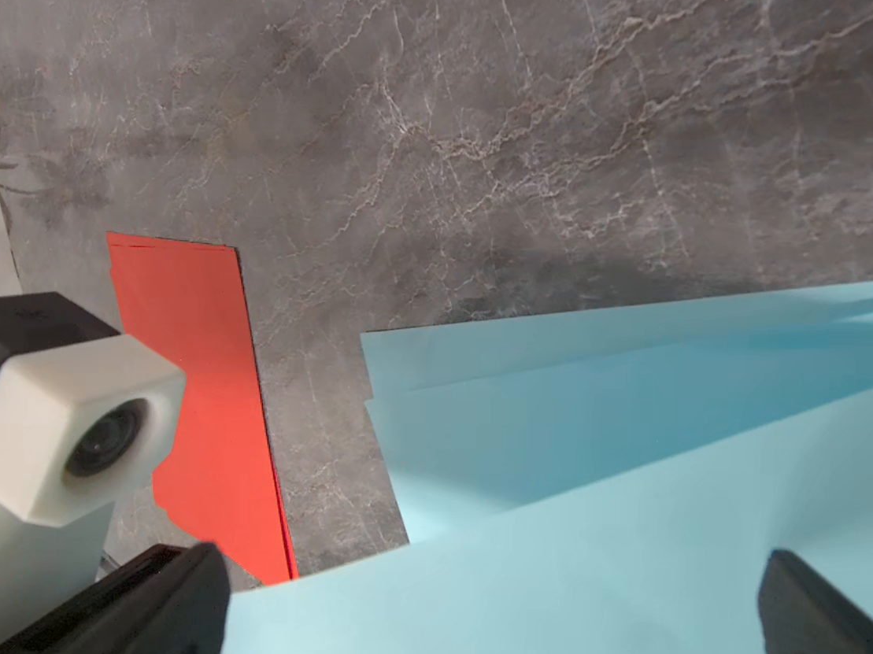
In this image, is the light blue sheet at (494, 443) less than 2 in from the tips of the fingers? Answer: no
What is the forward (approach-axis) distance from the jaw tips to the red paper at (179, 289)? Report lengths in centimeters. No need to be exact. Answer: around 22 cm
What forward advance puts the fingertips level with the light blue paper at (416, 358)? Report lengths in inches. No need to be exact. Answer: around 4 in
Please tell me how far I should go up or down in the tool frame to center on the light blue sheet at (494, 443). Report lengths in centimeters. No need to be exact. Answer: down 4 cm
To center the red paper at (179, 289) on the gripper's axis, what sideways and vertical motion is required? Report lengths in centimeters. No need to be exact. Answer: left 19 cm; down 6 cm
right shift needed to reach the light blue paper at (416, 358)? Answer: no
